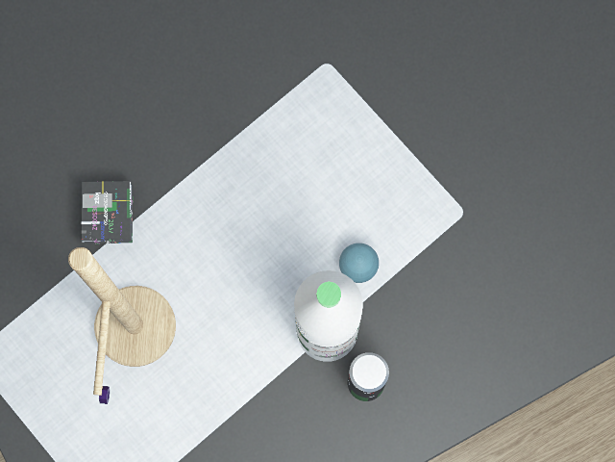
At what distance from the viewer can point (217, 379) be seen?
203.9cm

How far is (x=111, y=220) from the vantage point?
81.12 inches

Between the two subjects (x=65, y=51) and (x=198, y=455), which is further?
(x=65, y=51)

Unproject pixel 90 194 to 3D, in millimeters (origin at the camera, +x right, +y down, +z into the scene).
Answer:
(-314, -52, 2069)

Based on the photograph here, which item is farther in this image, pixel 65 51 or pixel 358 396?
pixel 65 51

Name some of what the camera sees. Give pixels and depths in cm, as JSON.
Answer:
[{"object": "box", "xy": [107, 212], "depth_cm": 206.3}, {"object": "can", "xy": [367, 376], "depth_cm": 190.6}]

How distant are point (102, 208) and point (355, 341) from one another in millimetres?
413

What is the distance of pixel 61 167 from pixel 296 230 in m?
0.361

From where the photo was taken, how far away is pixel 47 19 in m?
2.159

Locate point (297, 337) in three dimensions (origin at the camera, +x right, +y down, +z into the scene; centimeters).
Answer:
(-1.4, 15.2, 204.4)

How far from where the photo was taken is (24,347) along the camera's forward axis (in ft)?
6.728

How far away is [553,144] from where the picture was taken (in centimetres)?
211.2

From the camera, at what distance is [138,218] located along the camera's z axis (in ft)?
6.860

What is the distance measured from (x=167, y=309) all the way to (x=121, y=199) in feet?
0.568

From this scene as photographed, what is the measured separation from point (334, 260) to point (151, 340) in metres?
0.289

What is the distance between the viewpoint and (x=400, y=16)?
2.157m

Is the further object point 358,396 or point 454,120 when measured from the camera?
point 454,120

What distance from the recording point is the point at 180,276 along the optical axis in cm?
207.2
